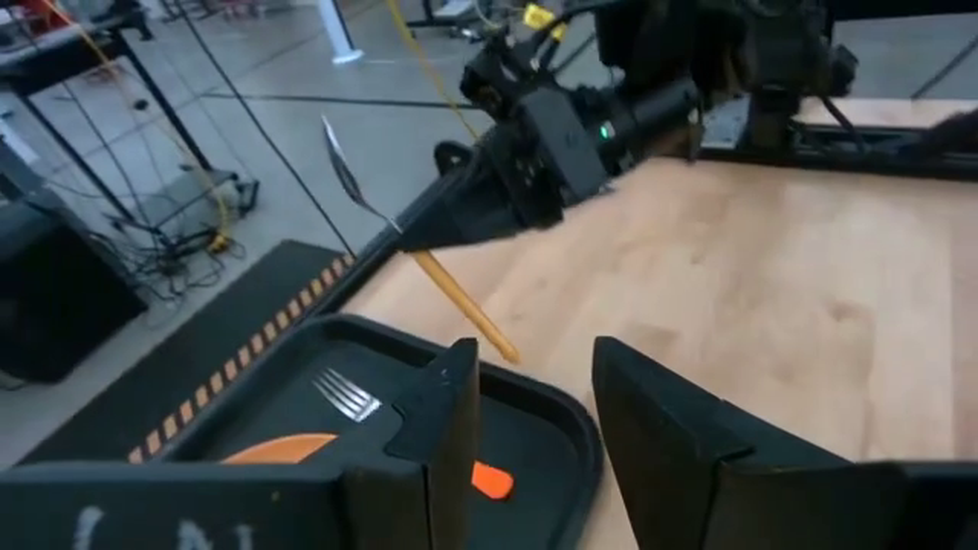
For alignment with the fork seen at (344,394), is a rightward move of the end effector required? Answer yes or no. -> no
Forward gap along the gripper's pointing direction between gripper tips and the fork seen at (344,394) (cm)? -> 31.2 centimetres
